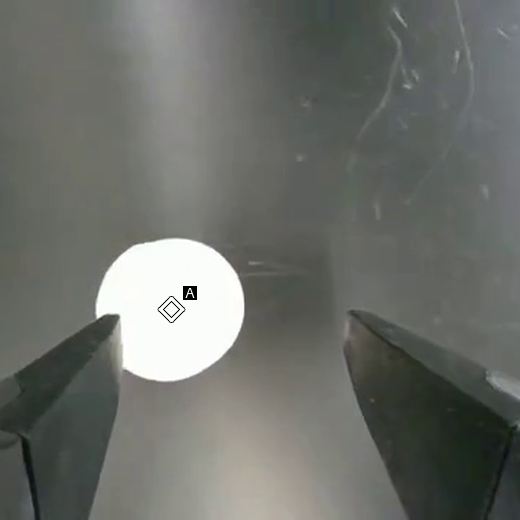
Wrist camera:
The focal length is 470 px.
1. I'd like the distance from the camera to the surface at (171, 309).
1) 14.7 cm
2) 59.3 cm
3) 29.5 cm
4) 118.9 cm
1
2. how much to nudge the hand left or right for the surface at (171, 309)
2.0 cm to the left
